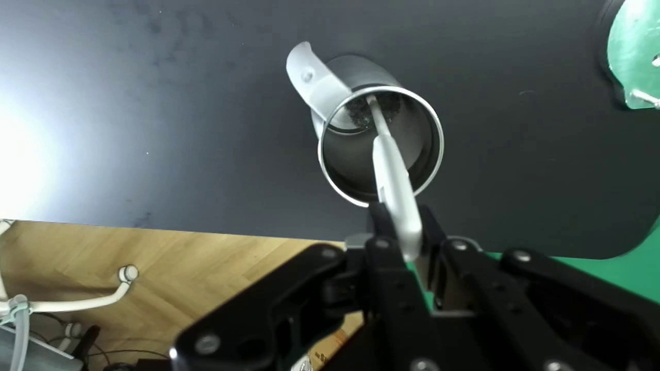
Question: For this image, determine the depth of the point at (471, 44). I need it in mm. Format: JSON
Answer: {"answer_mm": 445}

Question: Estimate depth: the point at (597, 172). I need it in mm. Format: JSON
Answer: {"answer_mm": 535}

Question: I need to know: is the point at (301, 186) over 990 mm from the camera? Format: JSON
Answer: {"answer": false}

